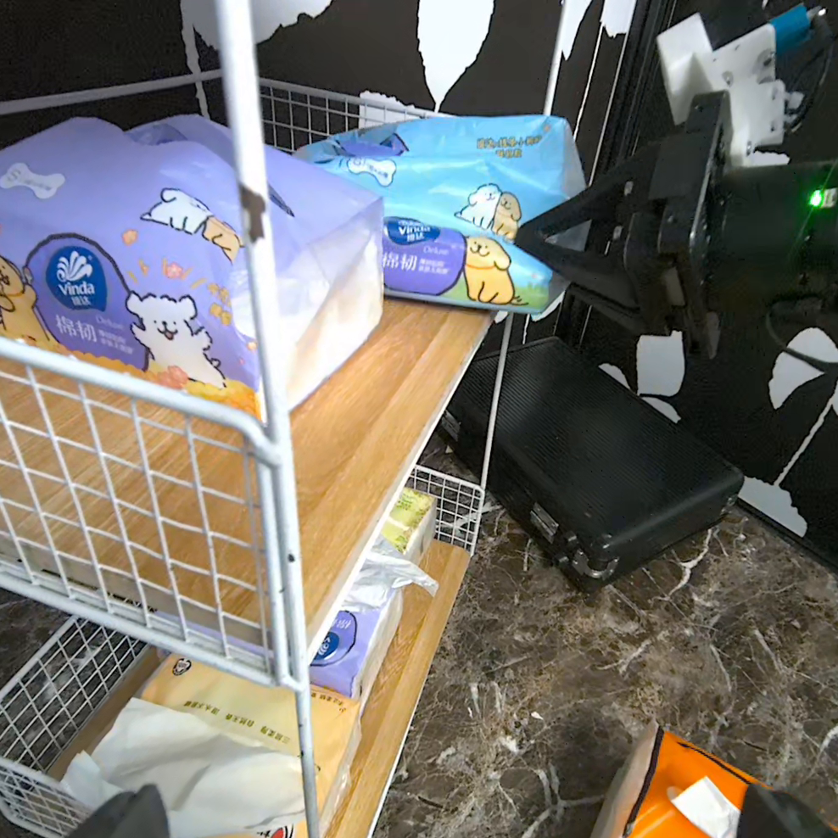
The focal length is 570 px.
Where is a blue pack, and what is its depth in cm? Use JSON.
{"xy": [462, 175], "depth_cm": 28.5}
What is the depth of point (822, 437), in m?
0.64
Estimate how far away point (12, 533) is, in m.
0.17
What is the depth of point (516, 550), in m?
0.55
